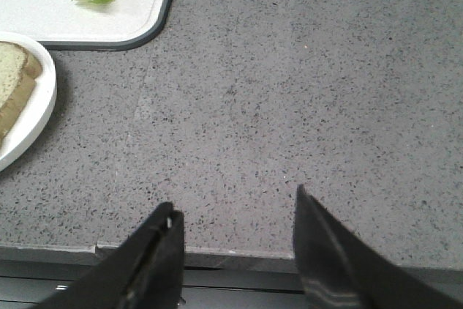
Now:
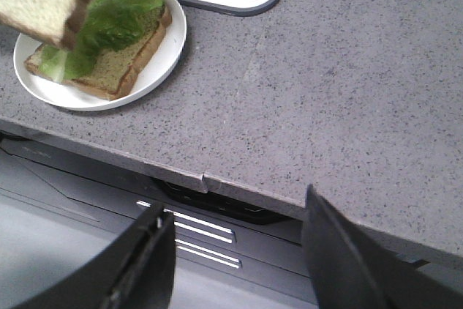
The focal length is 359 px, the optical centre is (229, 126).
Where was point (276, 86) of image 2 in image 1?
[172, 118]
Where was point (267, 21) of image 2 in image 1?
[153, 51]
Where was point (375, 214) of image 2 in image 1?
hidden
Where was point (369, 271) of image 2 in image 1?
on the gripper
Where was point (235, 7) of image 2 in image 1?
[115, 42]
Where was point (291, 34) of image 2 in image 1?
[181, 59]
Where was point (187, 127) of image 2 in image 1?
[70, 190]
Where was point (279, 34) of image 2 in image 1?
[169, 62]
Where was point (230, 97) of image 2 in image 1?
[121, 142]
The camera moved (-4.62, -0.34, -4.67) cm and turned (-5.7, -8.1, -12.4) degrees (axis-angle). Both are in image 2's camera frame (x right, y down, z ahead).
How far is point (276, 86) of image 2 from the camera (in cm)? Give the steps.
Same point in image 1: (172, 118)
Lens distortion: small
With the camera's turn undone = (172, 118) rotated by (5.7, 8.1, 12.4) degrees = (229, 76)
Shift in x = 229 - 276 = -47 px
Pixels from centre = 229 - 229 = 0 px
Depth = (focal length × move right - pixels from centre × move ahead) / shift = (359 × (-4.62) - 0 × (-4.67)) / (-47) = (-1658.58 - 0) / (-47) = -1658.58 / (-47) = 35.3 cm
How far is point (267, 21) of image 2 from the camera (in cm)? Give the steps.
Same point in image 1: (153, 51)
Lens distortion: small
With the camera's turn undone = (153, 51) rotated by (5.7, 8.1, 12.4) degrees = (225, 5)
Shift in x = 225 - 267 = -42 px
Pixels from centre = 225 - 229 = -4 px
Depth = (focal length × move right - pixels from centre × move ahead) / shift = (359 × (-4.62) - (-4) × (-4.67)) / (-42) = (-1658.58 - 18.68) / (-42) = -1677.26 / (-42) = 39.9 cm
